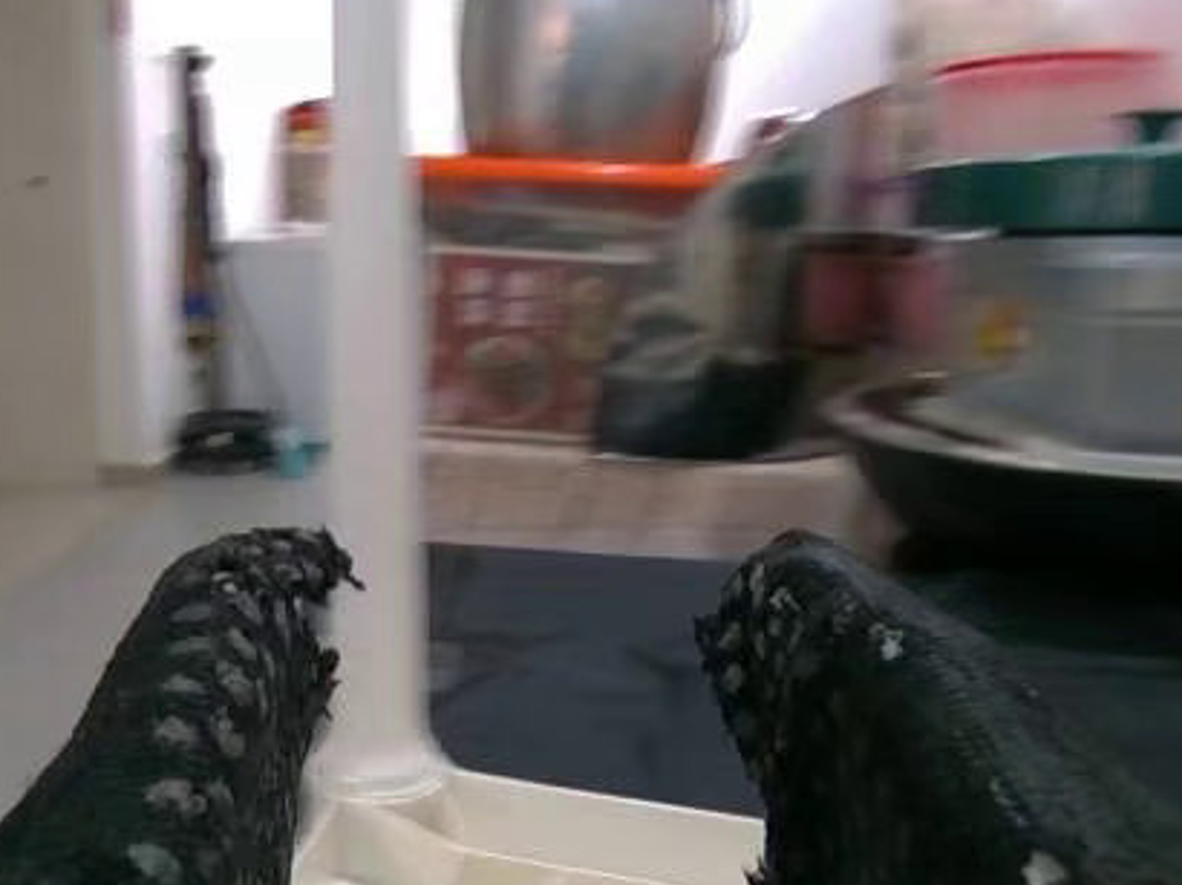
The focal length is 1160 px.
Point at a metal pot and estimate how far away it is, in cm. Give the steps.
Pixel: (601, 24)
Edge pixels: (459, 36), (742, 36)
Span in the image = 742 − 459 = 283 px
Physical span ≈ 27.9 cm
Depth = focal length × physical span / span in the image = 1160 × 27.9 / 283 = 114.4 cm
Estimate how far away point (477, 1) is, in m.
1.150
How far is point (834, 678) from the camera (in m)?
0.079
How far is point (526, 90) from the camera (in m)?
1.125
